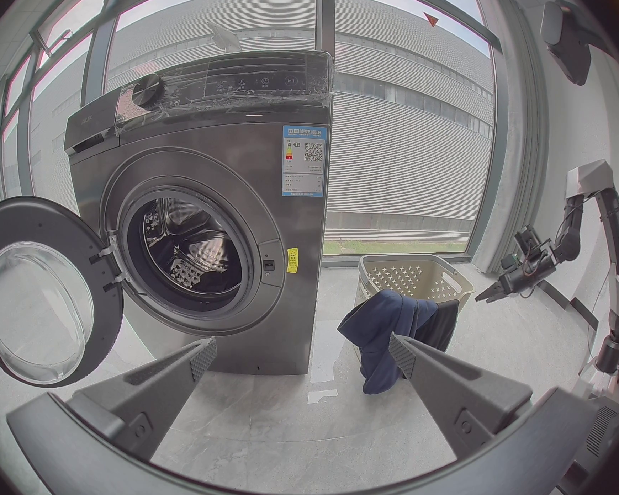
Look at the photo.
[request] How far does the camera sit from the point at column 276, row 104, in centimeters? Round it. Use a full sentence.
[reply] From where the picture was taken, the point at column 276, row 104 is about 22 centimeters away.
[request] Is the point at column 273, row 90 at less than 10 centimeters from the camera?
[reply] no
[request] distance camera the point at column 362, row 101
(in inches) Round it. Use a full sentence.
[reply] From the lens, the point at column 362, row 101 is about 34 inches away.
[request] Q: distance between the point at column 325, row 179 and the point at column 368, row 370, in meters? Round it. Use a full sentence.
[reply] A string stretched from the point at column 325, row 179 to the point at column 368, row 370 would measure 0.54 meters.
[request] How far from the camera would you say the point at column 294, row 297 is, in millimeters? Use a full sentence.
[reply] The point at column 294, row 297 has a depth from the camera of 390 millimeters.
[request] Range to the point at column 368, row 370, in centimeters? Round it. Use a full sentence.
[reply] From the lens, the point at column 368, row 370 is about 48 centimeters away.
